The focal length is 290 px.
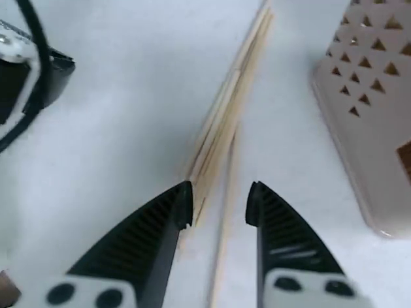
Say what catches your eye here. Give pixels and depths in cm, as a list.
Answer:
- single chopstick (229,188): 21.1 cm
- basket wall (373,110): 17.0 cm

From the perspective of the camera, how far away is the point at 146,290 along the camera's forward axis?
7.9 centimetres

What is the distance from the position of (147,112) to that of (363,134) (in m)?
0.155

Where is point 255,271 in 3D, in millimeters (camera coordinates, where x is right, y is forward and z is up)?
(33, 193, -78)

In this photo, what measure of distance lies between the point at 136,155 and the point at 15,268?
110 millimetres

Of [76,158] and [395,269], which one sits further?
[76,158]

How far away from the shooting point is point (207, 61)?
0.247 m

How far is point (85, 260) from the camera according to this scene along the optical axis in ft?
0.285

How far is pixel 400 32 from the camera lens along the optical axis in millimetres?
133

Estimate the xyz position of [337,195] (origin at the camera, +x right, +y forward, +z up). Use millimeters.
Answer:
(94, 207, -29)

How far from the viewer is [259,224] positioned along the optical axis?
107 millimetres

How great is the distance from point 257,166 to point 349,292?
0.474ft

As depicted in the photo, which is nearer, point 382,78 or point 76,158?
point 382,78

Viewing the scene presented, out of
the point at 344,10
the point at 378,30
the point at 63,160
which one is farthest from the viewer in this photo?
the point at 344,10

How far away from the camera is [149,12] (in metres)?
0.268

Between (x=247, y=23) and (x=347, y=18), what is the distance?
0.105 meters

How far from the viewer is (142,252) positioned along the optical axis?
0.299ft

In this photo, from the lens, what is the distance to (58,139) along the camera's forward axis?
23.0cm
